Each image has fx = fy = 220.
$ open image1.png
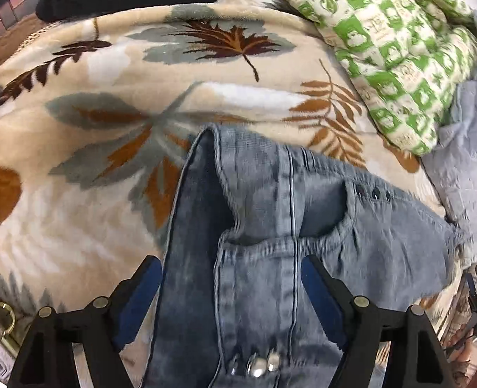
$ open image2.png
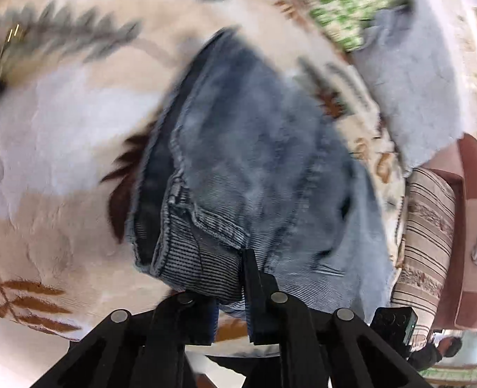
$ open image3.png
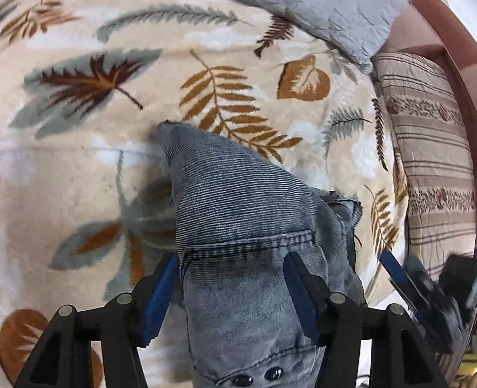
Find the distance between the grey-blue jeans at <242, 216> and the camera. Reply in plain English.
From the lens, the grey-blue jeans at <242, 216> are about 0.130 metres away.

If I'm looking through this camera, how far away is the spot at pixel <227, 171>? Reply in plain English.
The camera is separated from the spot at pixel <227, 171> by 0.138 metres.

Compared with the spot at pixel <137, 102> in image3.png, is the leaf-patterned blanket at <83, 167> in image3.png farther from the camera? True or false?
false

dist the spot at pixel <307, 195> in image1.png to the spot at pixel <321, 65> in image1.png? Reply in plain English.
A string stretched from the spot at pixel <307, 195> in image1.png to the spot at pixel <321, 65> in image1.png would measure 0.175 metres.

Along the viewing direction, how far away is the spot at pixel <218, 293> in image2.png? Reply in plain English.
The distance between the camera and the spot at pixel <218, 293> in image2.png comes out to 0.093 metres.

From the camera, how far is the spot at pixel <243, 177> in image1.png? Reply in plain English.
The image puts the spot at pixel <243, 177> in image1.png at a depth of 0.146 metres.

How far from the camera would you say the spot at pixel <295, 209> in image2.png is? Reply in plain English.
The depth at the spot at pixel <295, 209> in image2.png is 0.156 metres.

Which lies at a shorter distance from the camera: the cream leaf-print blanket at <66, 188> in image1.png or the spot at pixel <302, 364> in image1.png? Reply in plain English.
Between the cream leaf-print blanket at <66, 188> in image1.png and the spot at pixel <302, 364> in image1.png, the lens is nearest to the cream leaf-print blanket at <66, 188> in image1.png.

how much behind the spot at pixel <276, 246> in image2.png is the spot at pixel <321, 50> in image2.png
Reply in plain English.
The front-to-back separation from the spot at pixel <276, 246> in image2.png back to the spot at pixel <321, 50> in image2.png is 0.171 metres.

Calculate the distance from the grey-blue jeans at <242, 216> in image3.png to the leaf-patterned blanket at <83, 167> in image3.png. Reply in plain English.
A string stretched from the grey-blue jeans at <242, 216> in image3.png to the leaf-patterned blanket at <83, 167> in image3.png would measure 0.141 metres.

